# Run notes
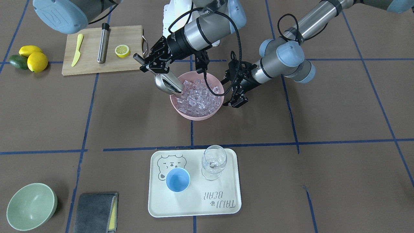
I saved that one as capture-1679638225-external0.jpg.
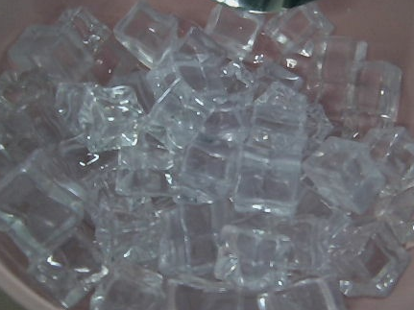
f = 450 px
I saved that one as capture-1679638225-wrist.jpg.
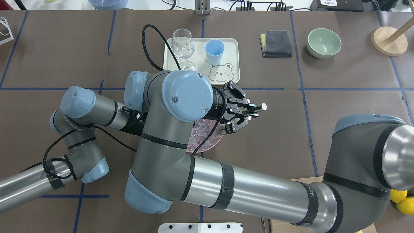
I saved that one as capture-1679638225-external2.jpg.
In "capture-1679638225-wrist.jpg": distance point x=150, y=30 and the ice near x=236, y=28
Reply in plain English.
The Euclidean distance from point x=150, y=30 to the ice near x=236, y=28 measures 4.3 centimeters.

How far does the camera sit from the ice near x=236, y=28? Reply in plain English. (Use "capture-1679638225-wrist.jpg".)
The distance from the camera to the ice near x=236, y=28 is 22.6 centimeters.

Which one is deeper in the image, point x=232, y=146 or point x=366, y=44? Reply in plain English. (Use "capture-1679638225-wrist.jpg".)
Of the pair point x=366, y=44 and point x=232, y=146, the one farther out is point x=366, y=44.

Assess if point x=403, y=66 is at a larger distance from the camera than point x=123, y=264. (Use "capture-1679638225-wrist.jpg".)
Yes.

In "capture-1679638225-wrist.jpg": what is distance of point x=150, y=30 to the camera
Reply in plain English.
The z-distance from the camera to point x=150, y=30 is 21.6 centimeters.

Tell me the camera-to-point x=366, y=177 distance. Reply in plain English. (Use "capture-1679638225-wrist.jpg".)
The distance from the camera to point x=366, y=177 is 18.4 centimeters.

